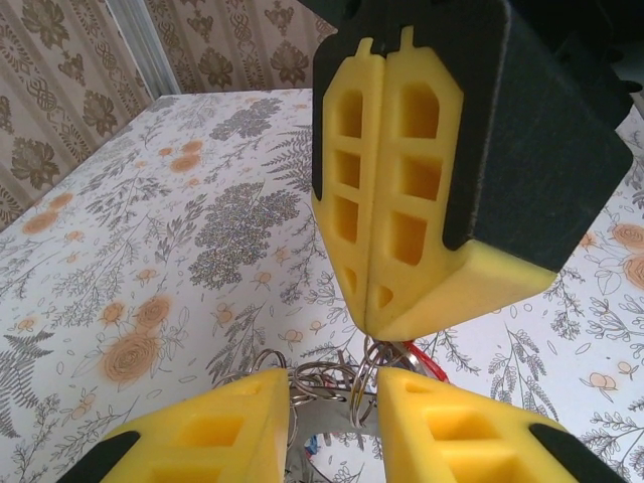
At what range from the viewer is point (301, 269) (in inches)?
13.56

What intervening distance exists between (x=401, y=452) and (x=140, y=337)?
30.1 centimetres

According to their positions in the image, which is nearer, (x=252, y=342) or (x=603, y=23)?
(x=603, y=23)

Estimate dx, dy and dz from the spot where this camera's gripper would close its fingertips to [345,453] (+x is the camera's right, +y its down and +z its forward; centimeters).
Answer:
(1.0, 9.1, 13.7)

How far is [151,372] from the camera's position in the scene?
11.44 inches

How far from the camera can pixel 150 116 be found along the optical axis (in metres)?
0.639

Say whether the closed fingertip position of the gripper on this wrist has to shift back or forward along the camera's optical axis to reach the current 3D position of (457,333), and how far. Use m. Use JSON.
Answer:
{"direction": "forward", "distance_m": 0.182}

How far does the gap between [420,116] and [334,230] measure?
0.117 ft

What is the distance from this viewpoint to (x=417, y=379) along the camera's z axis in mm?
82

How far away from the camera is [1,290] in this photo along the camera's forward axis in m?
0.384

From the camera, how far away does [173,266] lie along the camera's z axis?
1.219 ft

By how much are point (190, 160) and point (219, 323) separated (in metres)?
0.278

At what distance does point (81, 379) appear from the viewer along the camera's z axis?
0.970 feet

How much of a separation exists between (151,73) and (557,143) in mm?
789

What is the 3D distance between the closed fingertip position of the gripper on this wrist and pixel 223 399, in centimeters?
2.9

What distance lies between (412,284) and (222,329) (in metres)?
0.260

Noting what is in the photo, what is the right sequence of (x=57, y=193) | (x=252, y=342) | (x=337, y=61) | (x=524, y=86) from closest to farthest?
(x=524, y=86)
(x=337, y=61)
(x=252, y=342)
(x=57, y=193)

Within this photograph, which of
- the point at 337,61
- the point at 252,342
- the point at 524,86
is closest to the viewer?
the point at 524,86

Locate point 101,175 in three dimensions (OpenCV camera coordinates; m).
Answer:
(-0.301, -0.089, 0.522)

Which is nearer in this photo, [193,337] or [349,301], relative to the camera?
[349,301]

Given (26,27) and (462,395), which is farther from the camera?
(26,27)

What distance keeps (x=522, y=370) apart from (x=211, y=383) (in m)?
0.210

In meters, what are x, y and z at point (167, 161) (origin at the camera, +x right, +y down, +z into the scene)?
(-0.210, -0.107, 0.520)

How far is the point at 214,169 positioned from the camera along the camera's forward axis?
48.7 cm

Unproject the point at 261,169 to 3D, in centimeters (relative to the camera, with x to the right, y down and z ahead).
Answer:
(-7.7, -8.7, 47.0)

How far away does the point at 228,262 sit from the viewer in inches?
14.32

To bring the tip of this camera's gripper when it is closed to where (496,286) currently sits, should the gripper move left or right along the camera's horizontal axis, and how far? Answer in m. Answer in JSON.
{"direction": "right", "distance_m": 0.030}
